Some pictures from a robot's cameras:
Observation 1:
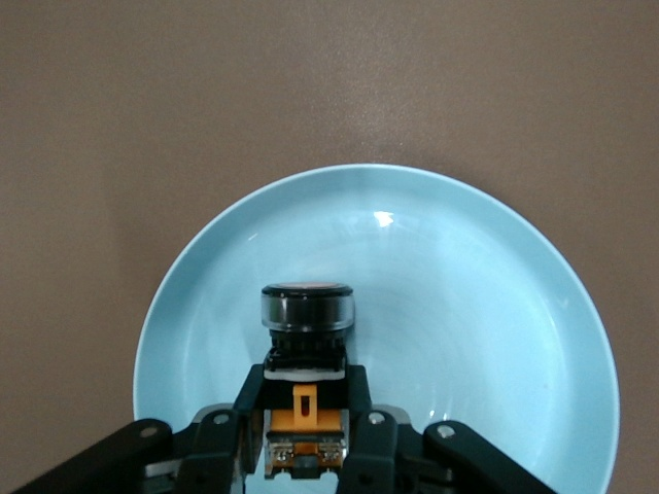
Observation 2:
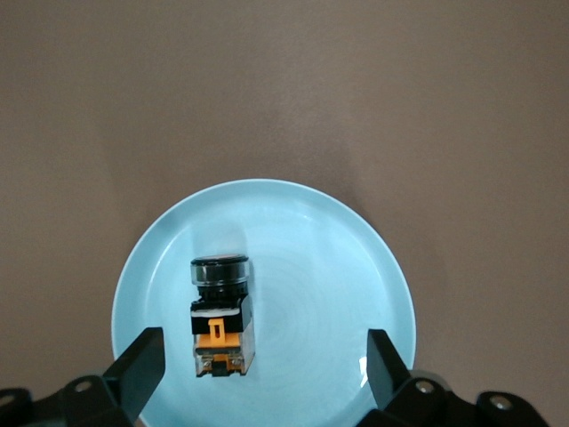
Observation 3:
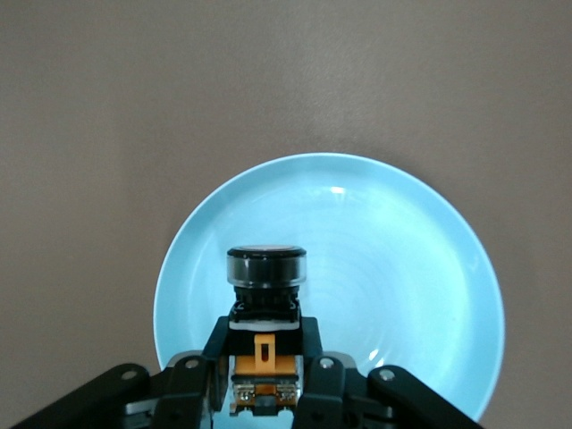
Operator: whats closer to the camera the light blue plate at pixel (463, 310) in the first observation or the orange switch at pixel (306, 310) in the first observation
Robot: The orange switch
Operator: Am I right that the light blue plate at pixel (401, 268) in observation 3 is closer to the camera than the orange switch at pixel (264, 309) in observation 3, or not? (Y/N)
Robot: N
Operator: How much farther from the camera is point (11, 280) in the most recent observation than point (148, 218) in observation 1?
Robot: 41 mm
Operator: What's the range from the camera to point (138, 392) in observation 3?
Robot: About 106 mm
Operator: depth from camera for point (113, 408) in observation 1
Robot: About 182 mm
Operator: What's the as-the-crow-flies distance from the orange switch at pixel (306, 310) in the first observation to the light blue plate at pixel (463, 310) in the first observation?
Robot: About 66 mm
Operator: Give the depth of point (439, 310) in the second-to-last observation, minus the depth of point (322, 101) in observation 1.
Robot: 49 mm
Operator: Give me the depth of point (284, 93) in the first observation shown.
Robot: About 171 mm
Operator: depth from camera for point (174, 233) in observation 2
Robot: About 221 mm
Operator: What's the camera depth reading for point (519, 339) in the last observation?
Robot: About 193 mm
